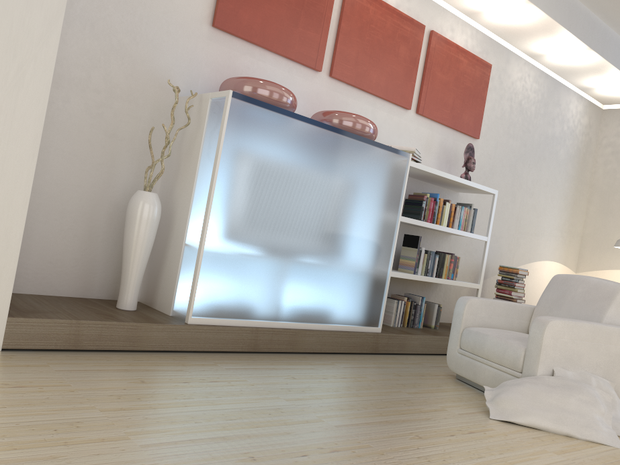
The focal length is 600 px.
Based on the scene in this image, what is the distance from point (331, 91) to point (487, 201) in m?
2.49

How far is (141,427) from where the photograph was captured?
2174 mm

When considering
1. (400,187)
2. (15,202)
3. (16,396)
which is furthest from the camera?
(400,187)

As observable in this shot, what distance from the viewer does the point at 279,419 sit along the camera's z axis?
2538 mm

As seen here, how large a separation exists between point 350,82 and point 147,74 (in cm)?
178

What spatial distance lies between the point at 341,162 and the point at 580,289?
184 centimetres

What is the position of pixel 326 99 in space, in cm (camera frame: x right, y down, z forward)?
(13, -109, 486)

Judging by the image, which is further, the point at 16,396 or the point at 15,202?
the point at 15,202

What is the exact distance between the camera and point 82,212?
3.71 m

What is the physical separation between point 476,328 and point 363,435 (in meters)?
1.77

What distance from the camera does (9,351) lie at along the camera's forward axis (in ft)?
9.41

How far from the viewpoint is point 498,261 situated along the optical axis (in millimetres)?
6703

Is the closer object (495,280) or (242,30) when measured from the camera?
(242,30)

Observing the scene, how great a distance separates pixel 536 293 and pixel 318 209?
14.3 feet

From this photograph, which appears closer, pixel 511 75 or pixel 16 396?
pixel 16 396

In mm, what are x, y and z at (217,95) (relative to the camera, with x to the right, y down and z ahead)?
(-556, -831, 3604)

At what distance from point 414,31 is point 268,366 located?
11.3 ft

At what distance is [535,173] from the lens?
23.0 ft

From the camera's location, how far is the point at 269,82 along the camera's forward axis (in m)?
3.81

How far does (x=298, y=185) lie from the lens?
12.8 feet

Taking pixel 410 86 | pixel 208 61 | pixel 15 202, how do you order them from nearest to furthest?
1. pixel 15 202
2. pixel 208 61
3. pixel 410 86

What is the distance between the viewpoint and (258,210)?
12.2ft

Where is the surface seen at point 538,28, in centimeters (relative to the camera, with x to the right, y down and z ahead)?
(227, -203, 588)
